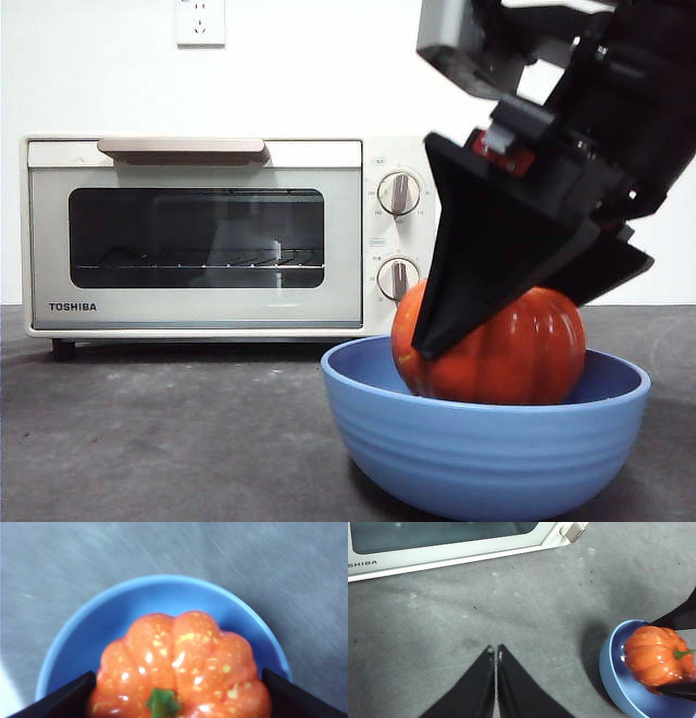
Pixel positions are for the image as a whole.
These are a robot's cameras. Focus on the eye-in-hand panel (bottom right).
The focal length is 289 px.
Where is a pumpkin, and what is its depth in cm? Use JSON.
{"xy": [654, 656], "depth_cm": 33.2}
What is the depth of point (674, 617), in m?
0.351
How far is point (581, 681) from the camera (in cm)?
38.5
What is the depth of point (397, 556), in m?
0.334
